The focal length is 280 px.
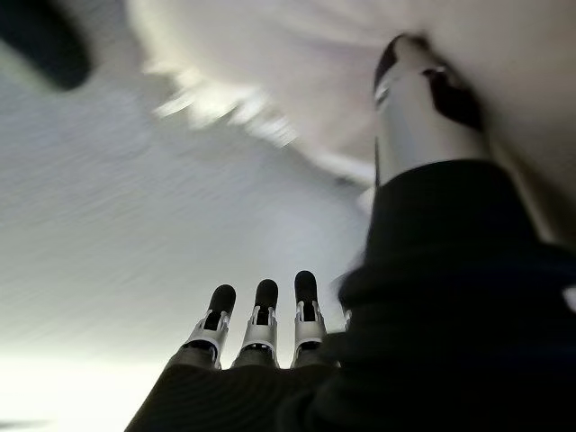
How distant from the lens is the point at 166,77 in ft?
0.834

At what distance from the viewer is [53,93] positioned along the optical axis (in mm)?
233

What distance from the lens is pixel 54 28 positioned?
21.4cm

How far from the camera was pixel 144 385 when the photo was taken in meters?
0.419

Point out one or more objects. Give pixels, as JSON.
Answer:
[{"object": "cushion", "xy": [297, 63]}]

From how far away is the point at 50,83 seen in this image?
230 millimetres
